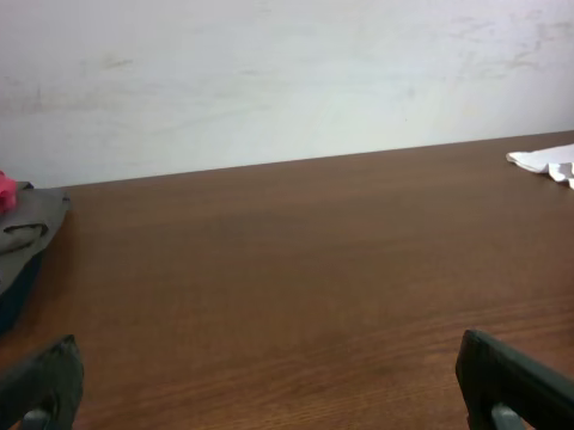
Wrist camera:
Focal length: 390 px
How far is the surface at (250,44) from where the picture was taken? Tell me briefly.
Somewhere near 0.546 meters.
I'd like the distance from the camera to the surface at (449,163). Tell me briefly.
Approximately 0.637 meters.
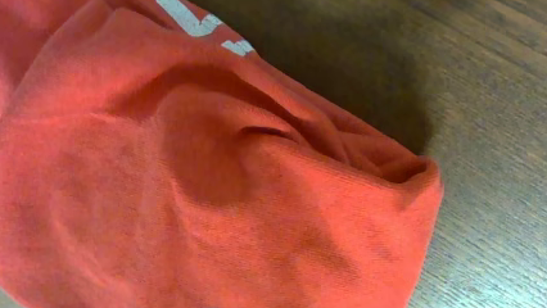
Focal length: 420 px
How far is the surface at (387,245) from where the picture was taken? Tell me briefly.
Somewhere near 0.119 meters.
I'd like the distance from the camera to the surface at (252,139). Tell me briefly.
Approximately 0.125 meters.
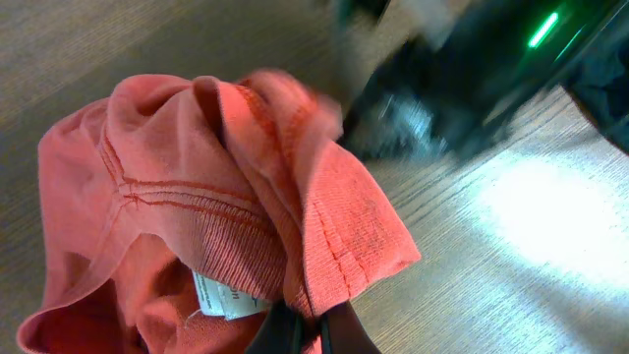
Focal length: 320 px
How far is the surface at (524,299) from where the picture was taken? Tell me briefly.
Somewhere near 0.301 meters.
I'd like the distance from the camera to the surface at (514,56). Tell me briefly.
Approximately 0.150 meters.
